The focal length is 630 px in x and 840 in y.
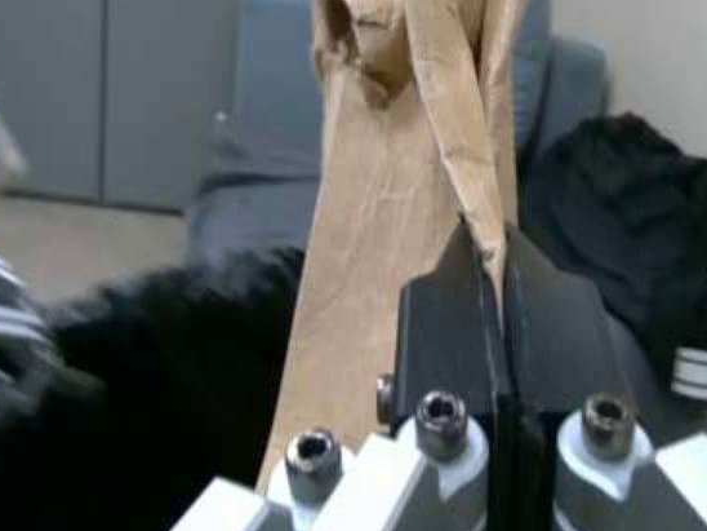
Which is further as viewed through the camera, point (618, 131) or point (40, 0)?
point (40, 0)

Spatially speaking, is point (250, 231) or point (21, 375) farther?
point (250, 231)

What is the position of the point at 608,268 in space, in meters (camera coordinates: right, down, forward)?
(0.339, 0.003, 0.803)

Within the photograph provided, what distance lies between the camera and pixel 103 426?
34.3cm

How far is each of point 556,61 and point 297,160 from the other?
52.5 cm

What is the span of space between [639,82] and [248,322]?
1025 millimetres

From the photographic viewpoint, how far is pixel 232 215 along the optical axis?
2.821 ft

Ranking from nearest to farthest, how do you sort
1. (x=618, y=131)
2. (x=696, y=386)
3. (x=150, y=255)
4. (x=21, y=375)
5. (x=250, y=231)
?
(x=21, y=375) → (x=696, y=386) → (x=250, y=231) → (x=618, y=131) → (x=150, y=255)

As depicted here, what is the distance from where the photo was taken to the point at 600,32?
1.28 m

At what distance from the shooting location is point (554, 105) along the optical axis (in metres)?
1.22

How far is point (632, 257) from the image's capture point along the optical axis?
0.83 meters

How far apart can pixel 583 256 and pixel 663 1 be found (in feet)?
1.58

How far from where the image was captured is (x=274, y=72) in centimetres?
184.1

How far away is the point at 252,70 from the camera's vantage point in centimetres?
185.3

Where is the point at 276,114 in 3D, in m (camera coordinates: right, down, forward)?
(-0.211, -0.321, 1.843)

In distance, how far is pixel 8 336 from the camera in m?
0.32

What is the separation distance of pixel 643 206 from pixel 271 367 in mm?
732
